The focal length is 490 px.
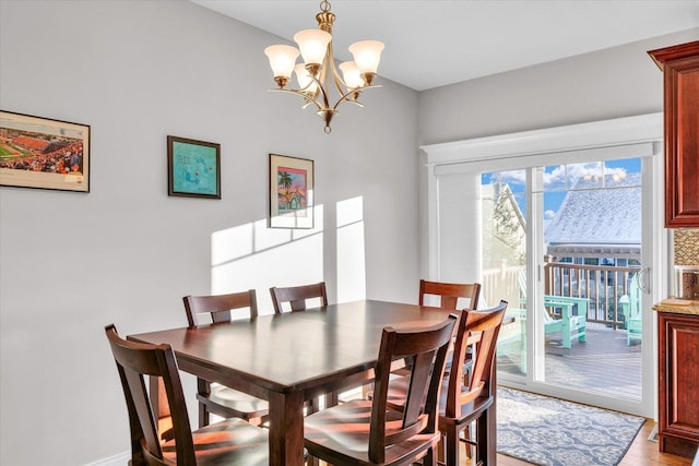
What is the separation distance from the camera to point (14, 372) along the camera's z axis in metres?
2.32

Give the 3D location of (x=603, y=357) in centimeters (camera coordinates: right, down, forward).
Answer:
(200, 98, 385)

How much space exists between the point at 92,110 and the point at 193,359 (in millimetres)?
1639

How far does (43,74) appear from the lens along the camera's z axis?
2.43m

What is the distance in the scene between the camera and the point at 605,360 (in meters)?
3.83

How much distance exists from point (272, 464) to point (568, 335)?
326 cm

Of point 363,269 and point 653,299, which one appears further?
point 363,269

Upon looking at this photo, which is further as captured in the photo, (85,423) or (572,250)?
(572,250)

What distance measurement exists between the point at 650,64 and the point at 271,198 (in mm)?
2925

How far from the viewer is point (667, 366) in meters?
2.92

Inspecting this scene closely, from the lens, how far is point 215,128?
3.16 m

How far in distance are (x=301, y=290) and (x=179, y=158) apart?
110 centimetres

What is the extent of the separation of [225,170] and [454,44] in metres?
1.95

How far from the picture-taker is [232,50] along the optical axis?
3.26 metres

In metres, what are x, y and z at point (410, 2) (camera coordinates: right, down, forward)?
(0.37, -1.42, 3.01)

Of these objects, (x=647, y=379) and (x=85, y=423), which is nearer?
(x=85, y=423)

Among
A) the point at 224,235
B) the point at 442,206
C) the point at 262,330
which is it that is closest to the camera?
the point at 262,330

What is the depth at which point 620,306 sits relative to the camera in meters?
3.77

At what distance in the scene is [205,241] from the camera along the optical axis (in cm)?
310

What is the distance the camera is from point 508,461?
2873 mm

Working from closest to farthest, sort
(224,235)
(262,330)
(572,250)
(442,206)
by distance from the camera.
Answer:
(262,330), (224,235), (572,250), (442,206)

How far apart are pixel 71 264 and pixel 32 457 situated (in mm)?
945

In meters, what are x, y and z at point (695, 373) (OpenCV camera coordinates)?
(2.01, 0.82, 2.84)
